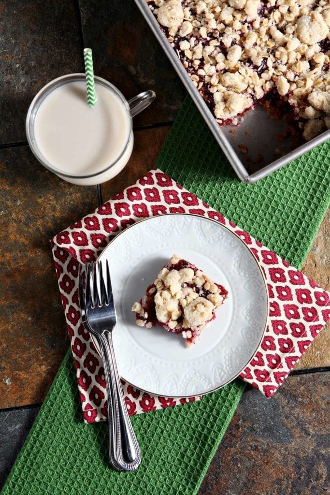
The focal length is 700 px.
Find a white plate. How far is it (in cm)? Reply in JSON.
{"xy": [164, 347], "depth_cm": 60.1}
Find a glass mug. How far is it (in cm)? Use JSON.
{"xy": [83, 129], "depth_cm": 58.6}
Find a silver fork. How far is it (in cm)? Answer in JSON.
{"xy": [103, 334], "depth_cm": 59.1}
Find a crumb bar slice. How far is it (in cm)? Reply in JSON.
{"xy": [180, 300], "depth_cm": 58.1}
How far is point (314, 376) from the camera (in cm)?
64.1
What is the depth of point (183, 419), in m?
0.618
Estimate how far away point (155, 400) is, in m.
0.612
